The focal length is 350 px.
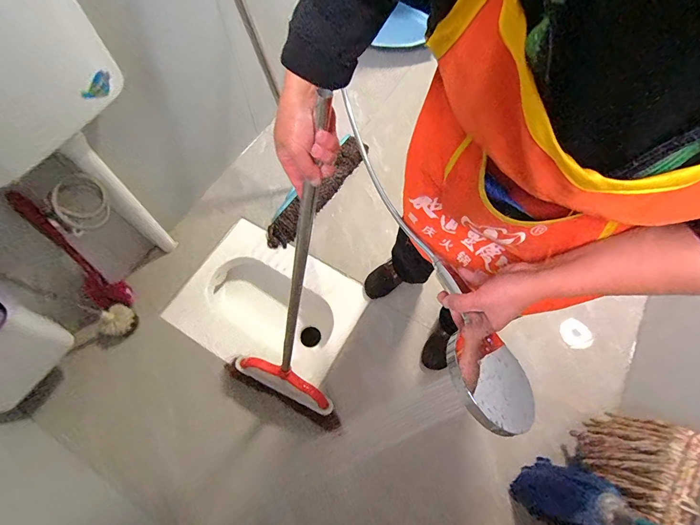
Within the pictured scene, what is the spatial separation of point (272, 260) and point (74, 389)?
0.691m

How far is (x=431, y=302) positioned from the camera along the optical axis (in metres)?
1.122

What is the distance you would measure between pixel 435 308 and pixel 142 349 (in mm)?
979

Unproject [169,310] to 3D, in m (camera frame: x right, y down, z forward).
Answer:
(-0.592, 0.159, 1.137)

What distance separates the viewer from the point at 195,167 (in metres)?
1.467

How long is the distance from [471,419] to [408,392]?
0.660 feet

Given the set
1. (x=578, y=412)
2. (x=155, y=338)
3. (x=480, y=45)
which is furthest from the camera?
(x=155, y=338)

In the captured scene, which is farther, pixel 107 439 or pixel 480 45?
pixel 107 439

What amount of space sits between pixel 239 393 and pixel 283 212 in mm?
588

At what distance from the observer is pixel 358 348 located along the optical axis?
109.4 cm

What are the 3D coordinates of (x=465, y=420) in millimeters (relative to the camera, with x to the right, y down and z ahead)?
(336, 460, 1011)

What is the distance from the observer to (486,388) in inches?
14.29

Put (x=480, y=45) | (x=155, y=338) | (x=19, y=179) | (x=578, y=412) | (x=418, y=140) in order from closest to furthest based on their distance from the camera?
(x=480, y=45)
(x=418, y=140)
(x=19, y=179)
(x=578, y=412)
(x=155, y=338)

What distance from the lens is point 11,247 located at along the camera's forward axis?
81.4cm

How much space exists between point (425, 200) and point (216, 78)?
102.0 centimetres

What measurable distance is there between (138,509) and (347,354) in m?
0.719

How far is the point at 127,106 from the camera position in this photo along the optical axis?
1086 mm

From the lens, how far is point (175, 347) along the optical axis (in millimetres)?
1213

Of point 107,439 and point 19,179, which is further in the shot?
point 107,439

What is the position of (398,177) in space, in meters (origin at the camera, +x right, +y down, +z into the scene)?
(0.194, -0.340, 1.386)

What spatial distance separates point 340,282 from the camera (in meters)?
1.170

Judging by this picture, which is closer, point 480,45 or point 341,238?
point 480,45

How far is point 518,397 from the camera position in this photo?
36.8 cm
